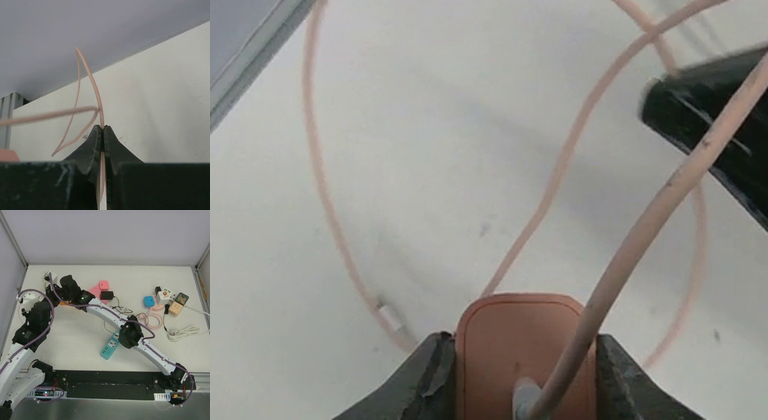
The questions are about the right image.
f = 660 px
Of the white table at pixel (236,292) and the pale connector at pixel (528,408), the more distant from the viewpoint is the white table.
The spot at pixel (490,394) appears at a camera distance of 13.1 centimeters.
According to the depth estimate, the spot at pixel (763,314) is 33.5 centimeters from the camera.
